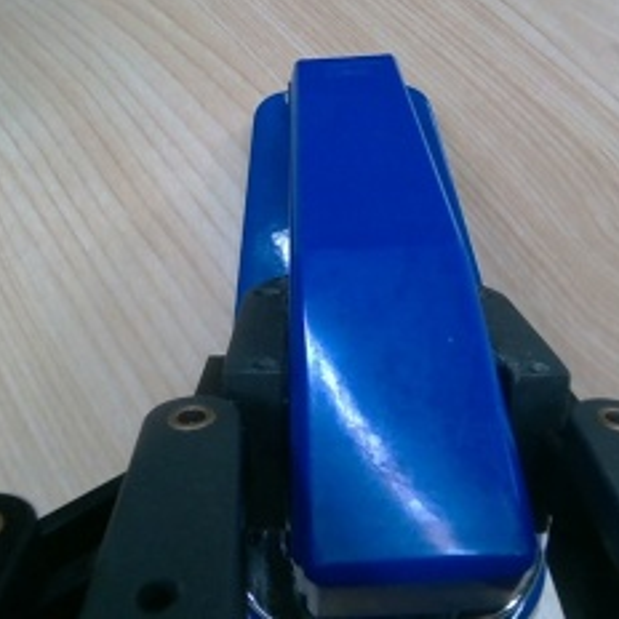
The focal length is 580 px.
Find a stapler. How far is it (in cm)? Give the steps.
Location: (388, 310)
Endpoints: (284, 365), (485, 321)
Apparent size = sqrt((485 - 284)^2 + (365 - 321)^2) = 206 px
Real size ≈ 2.8 cm
Depth = focal length * real size / apparent size = 580 * 2.8 / 206 = 7.9 cm
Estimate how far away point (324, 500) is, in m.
0.064
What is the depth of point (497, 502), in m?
0.063
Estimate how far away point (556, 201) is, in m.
0.151
